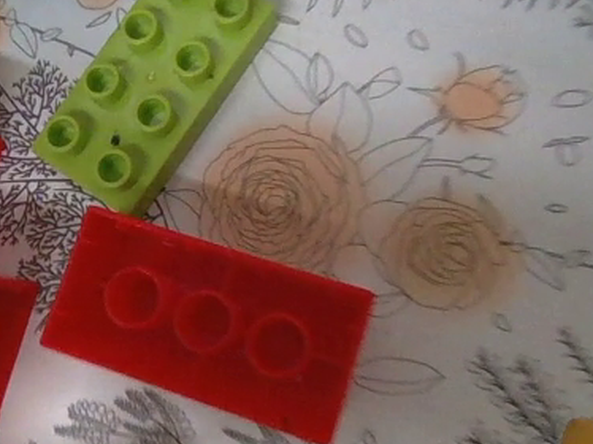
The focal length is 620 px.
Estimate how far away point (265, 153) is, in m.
0.155
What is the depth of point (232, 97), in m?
0.159
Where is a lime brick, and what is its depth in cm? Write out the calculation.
Pixel: (133, 116)
Endpoints: (106, 44), (210, 119)
Span in the image = √((210 - 106)² + (119 - 44)²) = 128 px
Physical span ≈ 3.2 cm
Depth = focal length · physical span / span in the image = 620 · 3.2 / 128 = 15.5 cm
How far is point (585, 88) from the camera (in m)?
0.149
